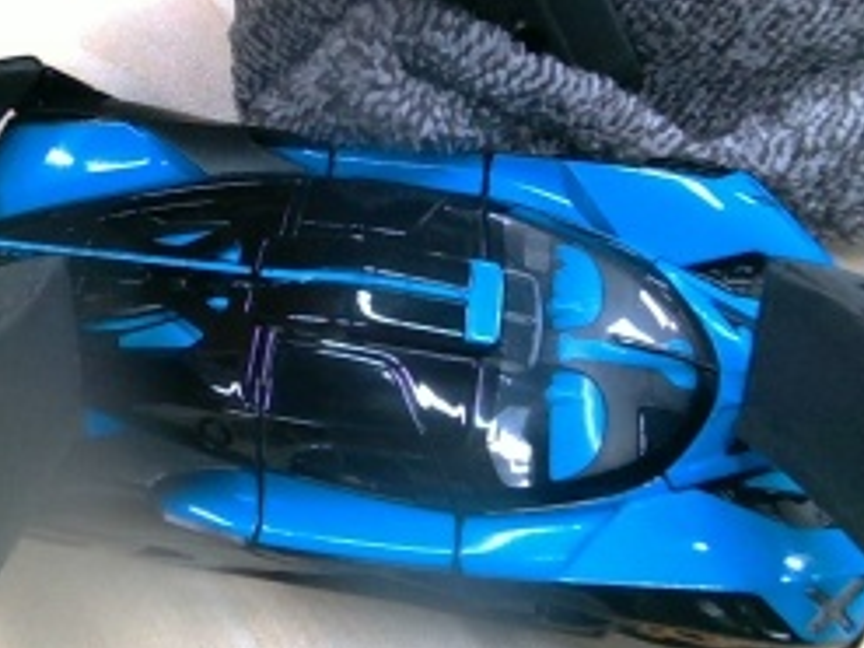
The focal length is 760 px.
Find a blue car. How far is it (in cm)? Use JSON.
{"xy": [418, 345], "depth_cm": 9.4}
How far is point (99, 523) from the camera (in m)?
0.097
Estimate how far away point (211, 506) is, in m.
0.094
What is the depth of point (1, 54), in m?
0.173
